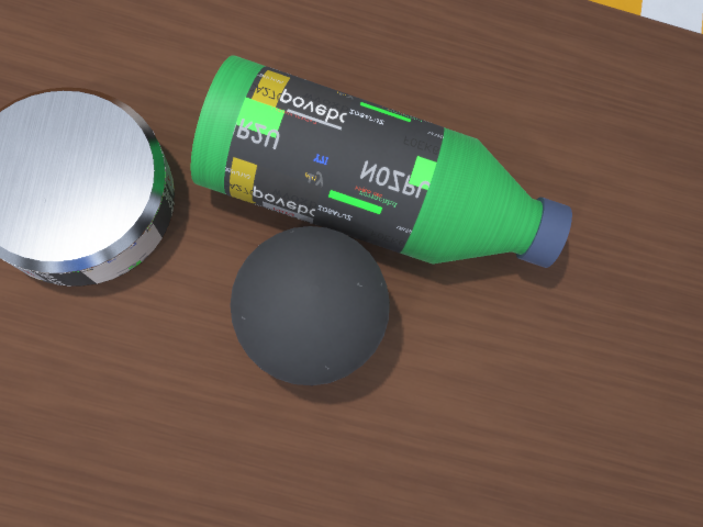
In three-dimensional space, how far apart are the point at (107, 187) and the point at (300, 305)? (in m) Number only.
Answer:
0.10
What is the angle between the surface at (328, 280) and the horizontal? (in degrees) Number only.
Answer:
10
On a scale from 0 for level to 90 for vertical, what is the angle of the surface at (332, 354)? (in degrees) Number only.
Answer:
48
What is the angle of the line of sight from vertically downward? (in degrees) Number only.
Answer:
15
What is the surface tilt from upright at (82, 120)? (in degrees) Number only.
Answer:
90
